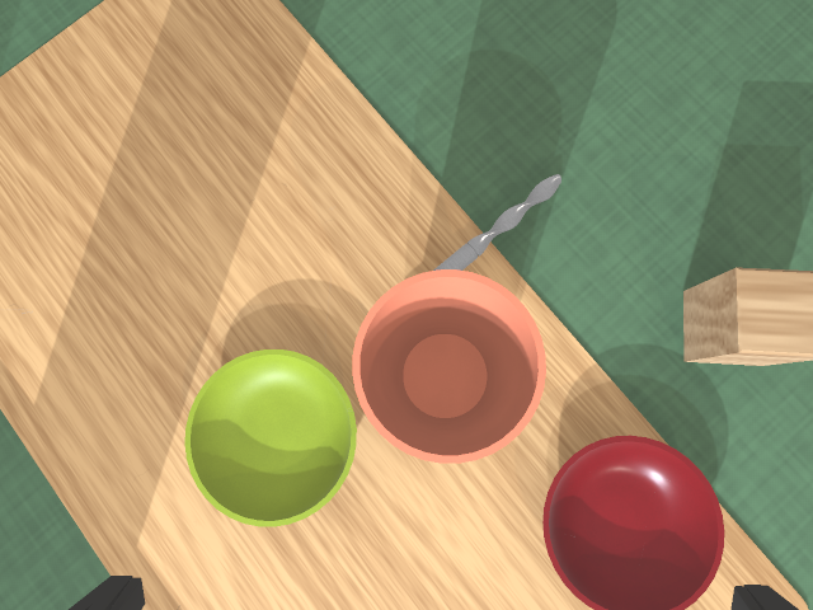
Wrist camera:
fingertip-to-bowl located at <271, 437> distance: 25.0 cm
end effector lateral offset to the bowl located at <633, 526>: Right: 10.9 cm
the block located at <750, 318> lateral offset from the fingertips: Right: 14.7 cm
